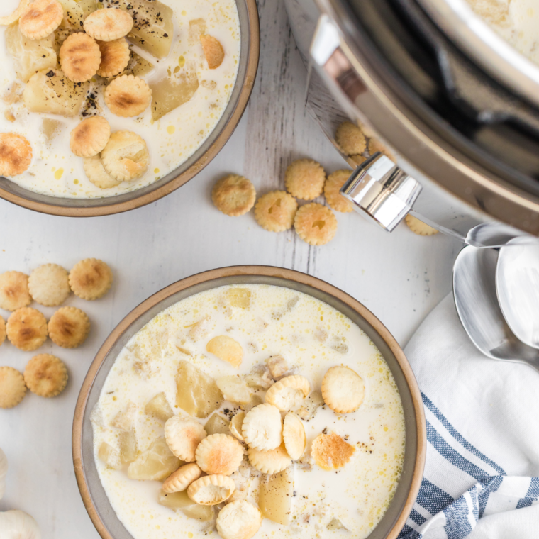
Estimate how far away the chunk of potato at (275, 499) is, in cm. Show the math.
Endpoints: (287, 468), (283, 524)
Real size ~ 2.7 cm
Size in pixels = sqrt((287 - 283)**2 + (524 - 468)**2) = 56 px
Focal length ~ 1410 px
Distance = focal length * real size / size in pixels = 1410 * 2.7 / 56 = 68.0 cm
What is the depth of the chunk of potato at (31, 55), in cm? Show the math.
Endpoints: (17, 22), (17, 76)
Real size ~ 2.5 cm
Size in pixels = 76 - 22 = 54 px
Distance = focal length * real size / size in pixels = 1410 * 2.5 / 54 = 65.3 cm
